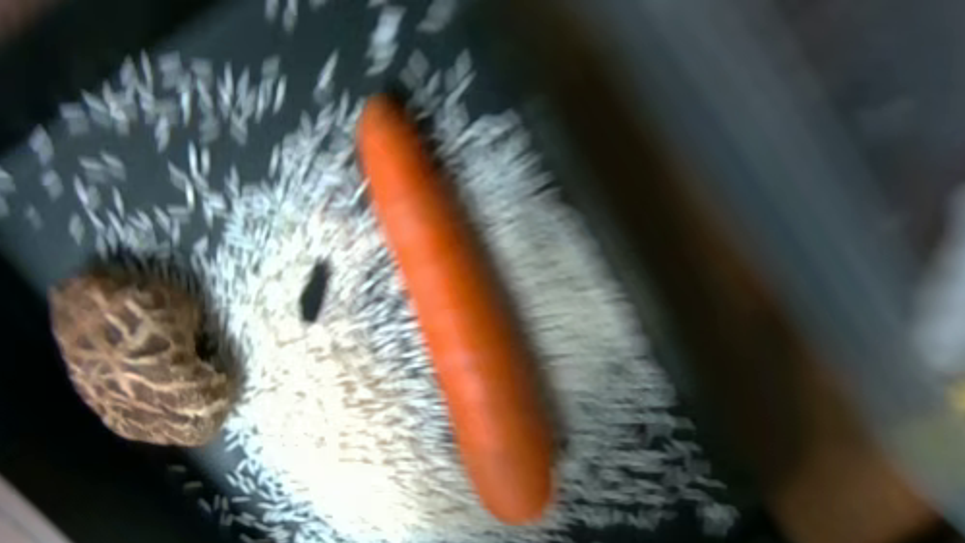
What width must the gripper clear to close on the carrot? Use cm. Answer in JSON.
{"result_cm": 2.8}

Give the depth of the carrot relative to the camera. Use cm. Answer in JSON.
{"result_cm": 19.7}

